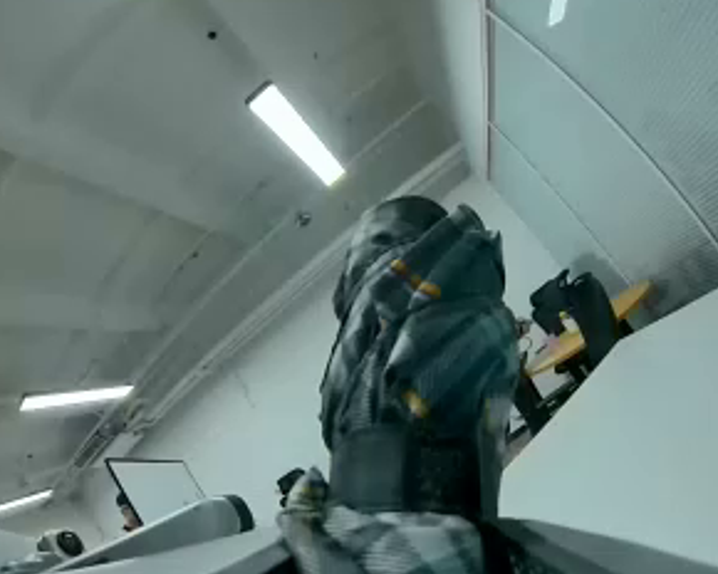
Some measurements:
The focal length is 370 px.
Could you estimate how much farther the point at (276, 40) is from the camera than the point at (580, 18) (meters)? Roughly is fine.
Answer:
1.5 m
Tell me the distance between the camera and the point at (578, 154). Use meters. Roughly is fine.
Answer:
1.9 m
Which one is closer up, the point at (642, 421) or the point at (694, 290)?
Answer:
The point at (642, 421)
Less than 2.2 m from the camera: is that where the point at (276, 300) is? True or false?
Answer:
False
